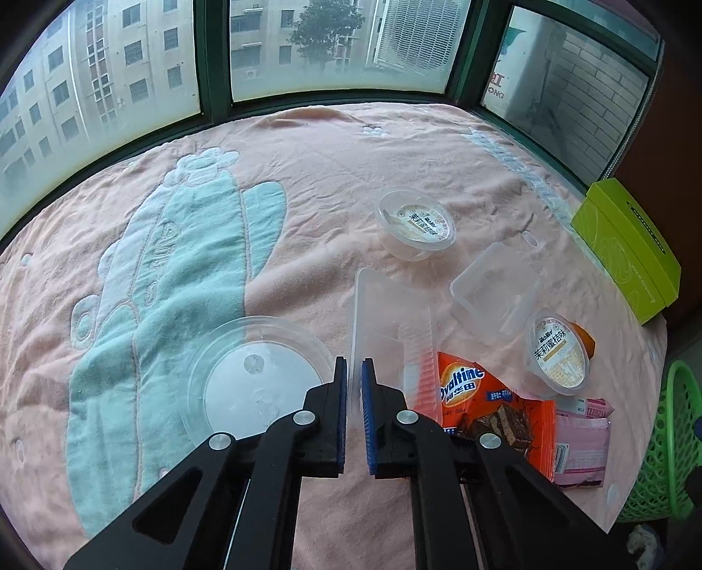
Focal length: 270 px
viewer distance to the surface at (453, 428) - 12.0 centimeters
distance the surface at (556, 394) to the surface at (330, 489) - 17.0 centimeters
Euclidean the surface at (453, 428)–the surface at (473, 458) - 6.2 centimeters
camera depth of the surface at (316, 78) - 39.8 centimeters
